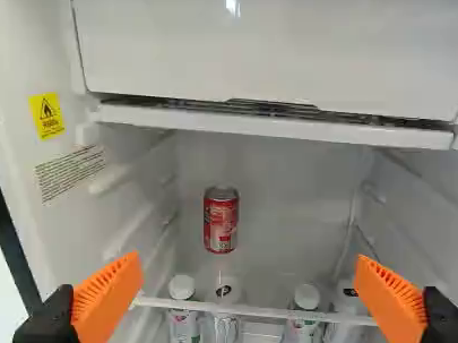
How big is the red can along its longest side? Roughly 11.2 cm at its longest.
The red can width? Something like 5.4 cm.
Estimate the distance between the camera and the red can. Maybe 42.8 cm.
